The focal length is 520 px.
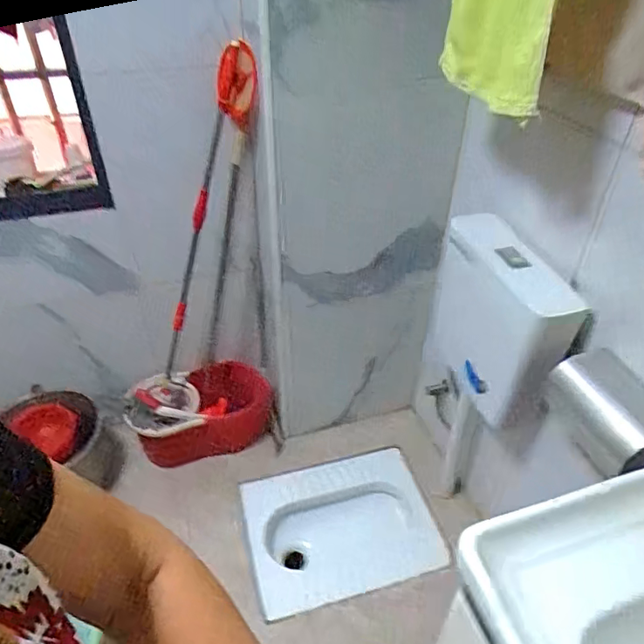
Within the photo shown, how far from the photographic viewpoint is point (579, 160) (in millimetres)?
1190

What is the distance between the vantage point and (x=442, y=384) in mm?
1684

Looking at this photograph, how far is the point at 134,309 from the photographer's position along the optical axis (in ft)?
4.994

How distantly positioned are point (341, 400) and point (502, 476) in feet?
1.997

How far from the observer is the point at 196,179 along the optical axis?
4.564 feet

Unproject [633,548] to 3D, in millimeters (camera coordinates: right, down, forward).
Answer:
(442, 321, 740)

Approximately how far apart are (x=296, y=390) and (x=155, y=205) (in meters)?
0.869

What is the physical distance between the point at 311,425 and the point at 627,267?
1292 millimetres

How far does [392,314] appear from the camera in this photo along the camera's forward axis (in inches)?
66.96

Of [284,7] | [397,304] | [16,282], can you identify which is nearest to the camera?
[284,7]

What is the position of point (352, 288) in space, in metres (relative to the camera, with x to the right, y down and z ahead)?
(0.092, -0.099, 1.544)

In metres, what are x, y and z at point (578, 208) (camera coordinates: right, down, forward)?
(0.616, -0.274, 1.255)

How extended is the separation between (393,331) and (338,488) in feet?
1.884

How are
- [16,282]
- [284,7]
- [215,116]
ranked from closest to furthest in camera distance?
[284,7]
[215,116]
[16,282]

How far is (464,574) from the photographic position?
2.261 ft

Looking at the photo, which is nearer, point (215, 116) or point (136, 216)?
point (215, 116)

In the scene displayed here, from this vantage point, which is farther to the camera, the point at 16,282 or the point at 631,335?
the point at 16,282

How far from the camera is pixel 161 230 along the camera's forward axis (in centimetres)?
145.6

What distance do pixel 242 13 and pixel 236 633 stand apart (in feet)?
3.553

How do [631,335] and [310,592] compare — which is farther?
[310,592]

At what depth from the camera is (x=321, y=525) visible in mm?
1743

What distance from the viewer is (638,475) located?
785 mm

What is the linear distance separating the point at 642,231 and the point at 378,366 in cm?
102.7
